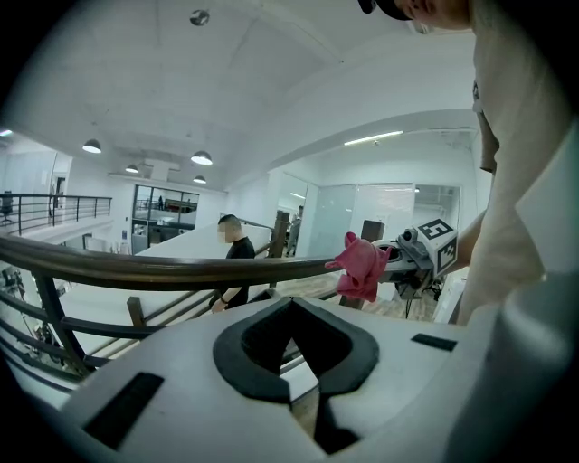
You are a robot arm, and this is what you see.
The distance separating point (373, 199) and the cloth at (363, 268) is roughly 3.28 m.
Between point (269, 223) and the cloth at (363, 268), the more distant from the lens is point (269, 223).
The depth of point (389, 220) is 2.52 m.
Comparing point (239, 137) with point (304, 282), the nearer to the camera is point (304, 282).
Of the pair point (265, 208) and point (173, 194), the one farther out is point (173, 194).
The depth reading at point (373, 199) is 2.83 m.
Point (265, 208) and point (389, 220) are 2.76 m apart.
